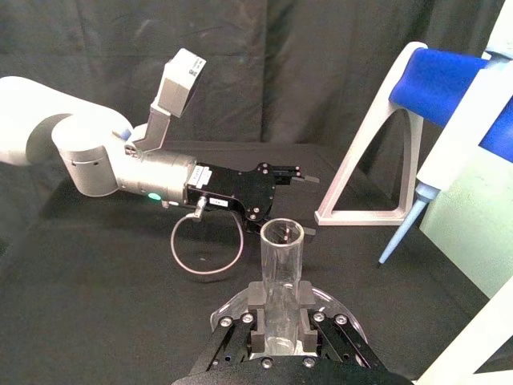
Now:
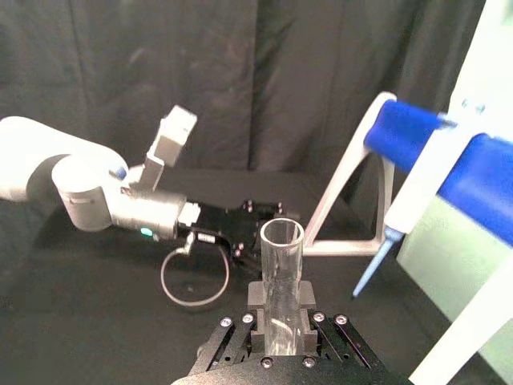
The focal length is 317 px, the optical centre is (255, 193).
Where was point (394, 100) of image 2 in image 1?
[425, 48]
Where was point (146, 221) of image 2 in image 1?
[153, 185]
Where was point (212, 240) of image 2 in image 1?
[225, 204]
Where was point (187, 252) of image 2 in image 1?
[198, 217]
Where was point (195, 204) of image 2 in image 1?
[206, 168]
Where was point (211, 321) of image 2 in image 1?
[224, 291]
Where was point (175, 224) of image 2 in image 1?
[185, 188]
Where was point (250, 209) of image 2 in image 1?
[265, 172]
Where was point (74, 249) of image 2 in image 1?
[82, 219]
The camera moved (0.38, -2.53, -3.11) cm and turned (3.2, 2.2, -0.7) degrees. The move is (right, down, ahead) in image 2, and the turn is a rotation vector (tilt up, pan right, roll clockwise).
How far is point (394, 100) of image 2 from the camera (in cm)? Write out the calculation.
In image 1: (425, 48)
Lens distortion: small
Without the rotation = (425, 48) rotated by (-3.2, -2.2, 0.7) degrees = (408, 73)
Parallax in y = 73 - 100 = -27 px
Pixels from centre = 73 - 193 = -120 px
Depth = (focal length × move down - pixels from centre × move ahead) / parallax = (317 × (-2.53) - (-120) × (-3.11)) / (-27) = (-802.01 - 373.2) / (-27) = -1175.21 / (-27) = 43.5 cm
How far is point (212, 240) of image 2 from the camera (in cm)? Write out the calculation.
In image 1: (225, 204)
Lens distortion: small
Without the rotation = (225, 204) rotated by (-3.2, -2.2, 0.7) degrees = (212, 221)
Parallax in y = 221 - 240 = -19 px
Pixels from centre = 221 - 193 = 28 px
Depth = (focal length × move down - pixels from centre × move ahead) / parallax = (317 × (-2.53) - 28 × (-3.11)) / (-19) = (-802.01 - (-87.08)) / (-19) = -714.93 / (-19) = 37.6 cm
